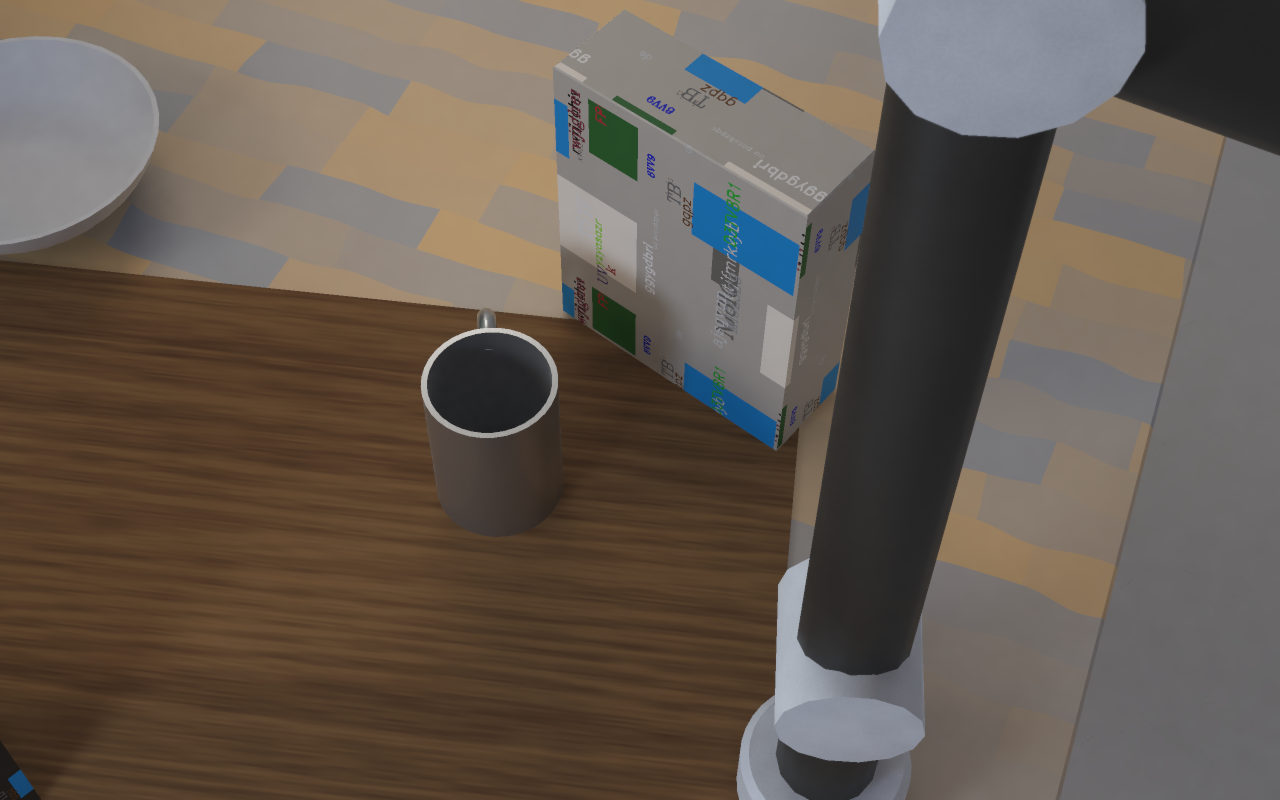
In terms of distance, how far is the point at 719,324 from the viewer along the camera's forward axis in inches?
35.13

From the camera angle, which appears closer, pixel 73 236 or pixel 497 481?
pixel 497 481

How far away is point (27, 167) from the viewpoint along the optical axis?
1.05 meters

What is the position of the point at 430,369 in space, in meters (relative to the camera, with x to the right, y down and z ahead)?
(-0.105, -0.015, 0.855)

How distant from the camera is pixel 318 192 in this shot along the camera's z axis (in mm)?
1050

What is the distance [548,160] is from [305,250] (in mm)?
162

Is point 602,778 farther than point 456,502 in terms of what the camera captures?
No

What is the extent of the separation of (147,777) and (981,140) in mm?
564

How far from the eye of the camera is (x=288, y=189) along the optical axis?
1051 millimetres

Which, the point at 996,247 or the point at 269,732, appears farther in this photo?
the point at 269,732

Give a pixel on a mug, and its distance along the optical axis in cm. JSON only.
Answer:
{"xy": [491, 400], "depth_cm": 91.6}

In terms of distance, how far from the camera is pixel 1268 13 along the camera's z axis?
0.41 meters

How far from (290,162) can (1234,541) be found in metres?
1.05

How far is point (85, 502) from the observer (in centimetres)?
91.5

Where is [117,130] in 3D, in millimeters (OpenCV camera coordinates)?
(-324, -167, 1058)

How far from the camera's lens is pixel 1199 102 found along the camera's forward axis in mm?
422

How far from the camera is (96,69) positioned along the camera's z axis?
1062 mm

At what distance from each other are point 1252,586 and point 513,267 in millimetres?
954
